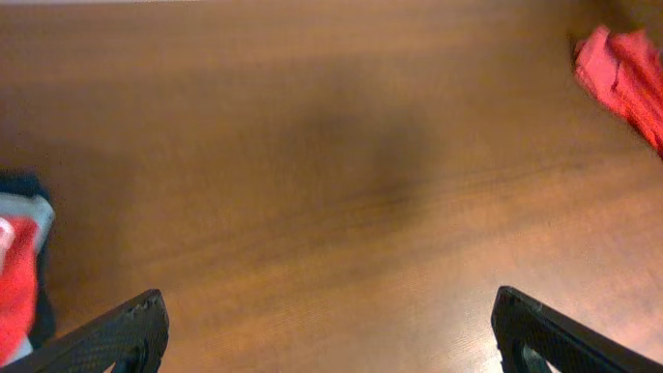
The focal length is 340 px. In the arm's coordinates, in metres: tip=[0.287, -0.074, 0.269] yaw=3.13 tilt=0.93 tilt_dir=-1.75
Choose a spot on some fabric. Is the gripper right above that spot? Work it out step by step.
Fabric: pixel (19, 274)
Going straight down, the gripper lands at: (269, 337)
Error right in the image: about -0.191 m
Error up in the image: about 0.037 m
Image right, in the arm's axes = (cos(yaw), sin(yaw)) = (cos(3.13), sin(3.13)) = (-1.000, 0.012)
Image up, in the arm's axes = (-sin(yaw), cos(yaw)) = (-0.012, -1.000)
Move = error right * image right + error up * image up = -0.191 * (-1.000, 0.012) + 0.037 * (-0.012, -1.000) = (0.191, -0.039) m
Target = tip + move = (0.287, -0.074) + (0.191, -0.039) = (0.478, -0.113) m
Length of the move = sqrt(0.191^2 + (-0.039)^2) = 0.195 m
Lined up (within 0.02 m)? 0.195 >= 0.02, so no
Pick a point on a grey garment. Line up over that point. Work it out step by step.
Grey garment: pixel (17, 205)
Going straight down, the gripper lands at: (269, 337)
Error right in the image: about -0.221 m
Error up in the image: about 0.094 m
Image right, in the arm's axes = (cos(yaw), sin(yaw)) = (cos(3.13), sin(3.13)) = (-1.000, 0.012)
Image up, in the arm's axes = (-sin(yaw), cos(yaw)) = (-0.012, -1.000)
Move = error right * image right + error up * image up = -0.221 * (-1.000, 0.012) + 0.094 * (-0.012, -1.000) = (0.220, -0.097) m
Target = tip + move = (0.287, -0.074) + (0.220, -0.097) = (0.507, -0.171) m
Length of the move = sqrt(0.220^2 + (-0.097)^2) = 0.240 m
Already lined up (within 0.02 m)? 0.240 >= 0.02, so no
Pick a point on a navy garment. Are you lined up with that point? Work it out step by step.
Navy garment: pixel (19, 182)
Going straight down, the gripper lands at: (269, 337)
Error right in the image: about -0.246 m
Error up in the image: about 0.127 m
Image right, in the arm's axes = (cos(yaw), sin(yaw)) = (cos(3.13), sin(3.13)) = (-1.000, 0.012)
Image up, in the arm's axes = (-sin(yaw), cos(yaw)) = (-0.012, -1.000)
Move = error right * image right + error up * image up = -0.246 * (-1.000, 0.012) + 0.127 * (-0.012, -1.000) = (0.244, -0.130) m
Target = tip + move = (0.287, -0.074) + (0.244, -0.130) = (0.531, -0.204) m
Length of the move = sqrt(0.244^2 + (-0.130)^2) = 0.276 m
Lined up (within 0.02 m)? 0.276 >= 0.02, so no
